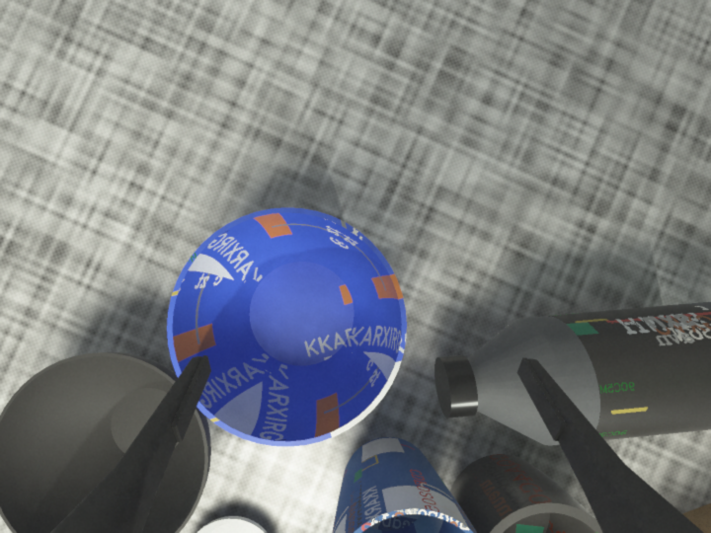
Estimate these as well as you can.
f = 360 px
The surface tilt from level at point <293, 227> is 73°.
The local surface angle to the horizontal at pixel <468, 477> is 83°.
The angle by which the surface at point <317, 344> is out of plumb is 90°.
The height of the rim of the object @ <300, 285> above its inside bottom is 52 millimetres.
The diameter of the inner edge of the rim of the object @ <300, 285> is 101 millimetres.
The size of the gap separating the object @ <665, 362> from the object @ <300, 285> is 26 millimetres.
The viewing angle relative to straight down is 2°.
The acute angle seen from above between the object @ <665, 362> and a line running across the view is 5°.
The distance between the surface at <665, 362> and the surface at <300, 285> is 180 millimetres.
